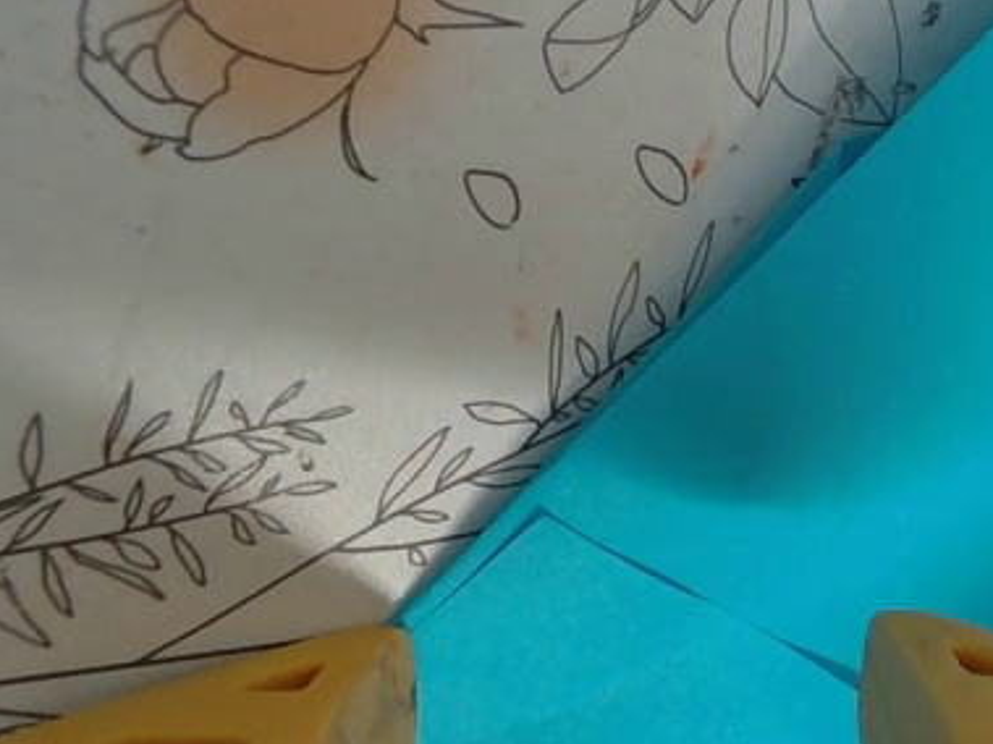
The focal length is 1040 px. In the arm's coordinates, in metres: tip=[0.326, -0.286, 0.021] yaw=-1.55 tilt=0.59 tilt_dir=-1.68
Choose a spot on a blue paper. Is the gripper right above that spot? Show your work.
Blue paper: pixel (619, 740)
Where the gripper would land: (586, 611)
Gap right in the image ≈ 0.004 m
Gap up in the image ≈ -0.022 m
Image right, in the arm's axes = (cos(yaw), sin(yaw)) = (cos(-1.55), sin(-1.55)) = (0.021, -1.000)
Image up, in the arm's axes = (-sin(yaw), cos(yaw)) = (1.000, 0.021)
Move = gap right · image right + gap up · image up = 0.004 · (0.021, -1.000) + (-0.022) · (1.000, 0.021) = (-0.022, -0.004) m
Target = tip + move = (0.326, -0.286) + (-0.022, -0.004) = (0.304, -0.290) m
Length of the move = √((-0.022)² + (-0.004)²) = 0.022 m
Lined up (within 0.02 m)? 0.022 ≥ 0.02, so no
